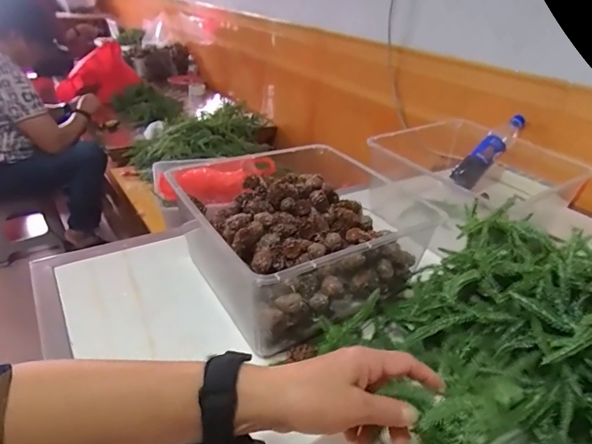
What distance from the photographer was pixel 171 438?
28.6cm

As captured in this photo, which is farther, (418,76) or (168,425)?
(418,76)

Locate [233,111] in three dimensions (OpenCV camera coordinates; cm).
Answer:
(-28.3, -50.0, 181.4)

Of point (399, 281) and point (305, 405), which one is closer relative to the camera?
point (305, 405)

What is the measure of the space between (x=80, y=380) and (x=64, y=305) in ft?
1.299

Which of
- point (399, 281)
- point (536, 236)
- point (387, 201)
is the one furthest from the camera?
point (387, 201)

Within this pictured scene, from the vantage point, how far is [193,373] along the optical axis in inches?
11.31

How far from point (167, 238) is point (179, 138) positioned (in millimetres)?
773

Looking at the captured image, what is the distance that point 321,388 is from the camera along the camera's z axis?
0.283 metres

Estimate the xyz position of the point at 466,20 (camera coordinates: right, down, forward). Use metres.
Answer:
(0.675, -0.800, 1.583)

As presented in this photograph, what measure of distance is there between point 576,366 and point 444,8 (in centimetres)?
149.9

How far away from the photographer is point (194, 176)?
112.9cm

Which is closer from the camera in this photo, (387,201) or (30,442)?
(30,442)

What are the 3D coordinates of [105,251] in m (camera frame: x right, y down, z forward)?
(-0.312, 0.049, 0.655)

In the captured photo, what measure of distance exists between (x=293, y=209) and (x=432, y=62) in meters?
0.878

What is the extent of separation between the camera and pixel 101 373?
0.931ft

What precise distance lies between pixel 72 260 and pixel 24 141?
1.217 m

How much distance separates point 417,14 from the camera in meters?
1.494

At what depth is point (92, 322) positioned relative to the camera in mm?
640

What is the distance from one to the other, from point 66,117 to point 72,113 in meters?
0.041

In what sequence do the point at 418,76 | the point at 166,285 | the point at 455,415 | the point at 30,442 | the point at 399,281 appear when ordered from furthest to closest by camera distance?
1. the point at 418,76
2. the point at 166,285
3. the point at 399,281
4. the point at 455,415
5. the point at 30,442

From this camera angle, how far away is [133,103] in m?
1.963

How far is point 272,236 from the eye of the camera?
0.544 m
